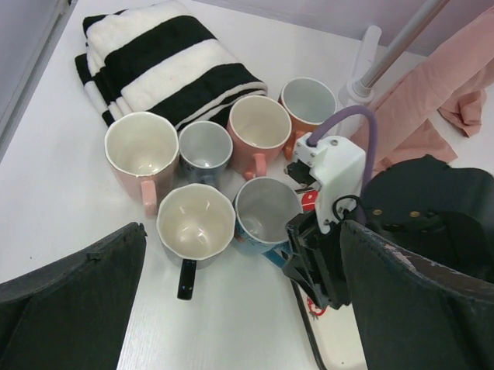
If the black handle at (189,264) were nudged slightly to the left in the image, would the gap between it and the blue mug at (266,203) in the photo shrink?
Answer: No
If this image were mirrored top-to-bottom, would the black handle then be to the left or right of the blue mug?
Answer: Left
